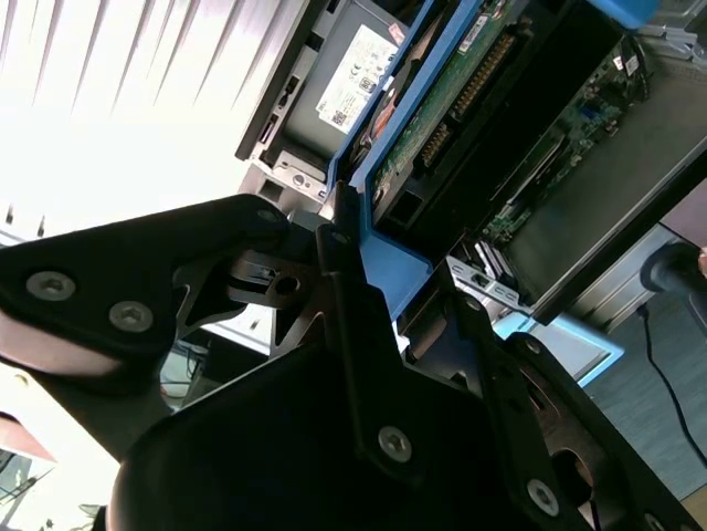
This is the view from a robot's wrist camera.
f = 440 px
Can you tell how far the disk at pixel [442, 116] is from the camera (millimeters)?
119
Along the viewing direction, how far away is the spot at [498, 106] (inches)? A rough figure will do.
4
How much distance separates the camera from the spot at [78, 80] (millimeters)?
487
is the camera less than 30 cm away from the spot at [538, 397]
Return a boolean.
true
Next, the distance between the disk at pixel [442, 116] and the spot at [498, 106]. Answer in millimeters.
15
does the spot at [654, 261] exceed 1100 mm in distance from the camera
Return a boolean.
false
